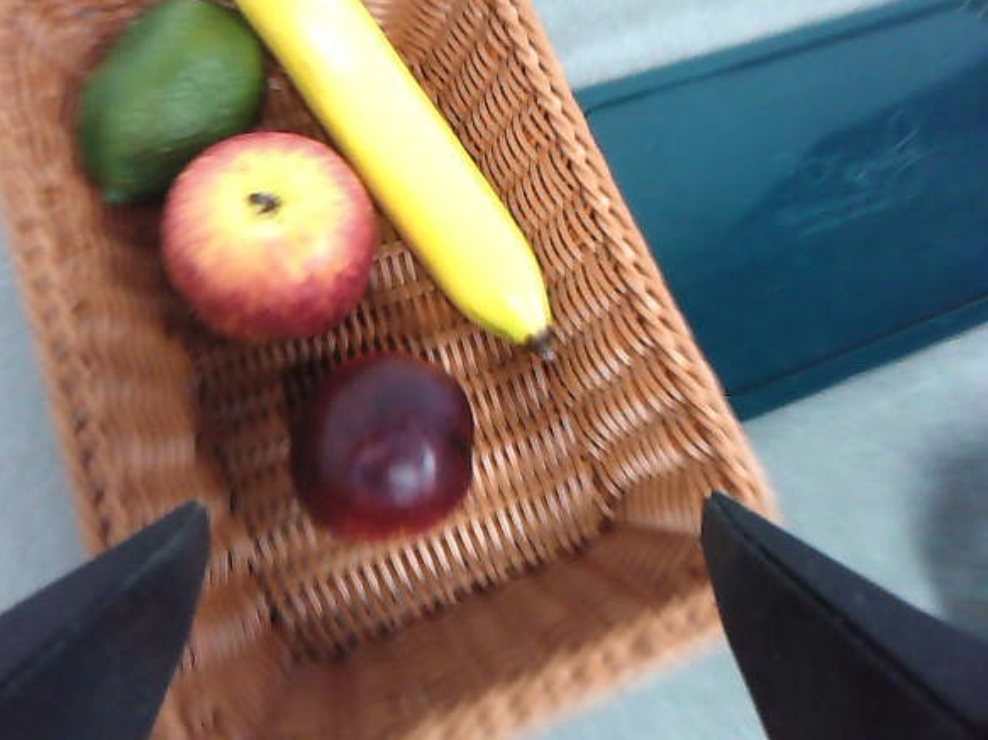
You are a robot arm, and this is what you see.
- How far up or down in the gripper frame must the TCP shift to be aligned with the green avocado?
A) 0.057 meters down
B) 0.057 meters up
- B
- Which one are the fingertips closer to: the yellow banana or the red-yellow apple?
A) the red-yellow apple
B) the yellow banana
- A
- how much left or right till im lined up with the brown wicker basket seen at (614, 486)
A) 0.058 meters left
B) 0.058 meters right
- B
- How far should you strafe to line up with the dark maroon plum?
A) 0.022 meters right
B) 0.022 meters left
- B
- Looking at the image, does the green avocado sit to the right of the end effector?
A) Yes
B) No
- B
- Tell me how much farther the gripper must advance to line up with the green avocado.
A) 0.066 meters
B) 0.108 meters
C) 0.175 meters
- C
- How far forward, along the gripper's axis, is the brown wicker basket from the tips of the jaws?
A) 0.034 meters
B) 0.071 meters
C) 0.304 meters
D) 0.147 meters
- D
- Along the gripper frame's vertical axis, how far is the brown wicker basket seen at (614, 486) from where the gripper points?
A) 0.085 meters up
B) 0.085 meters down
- B
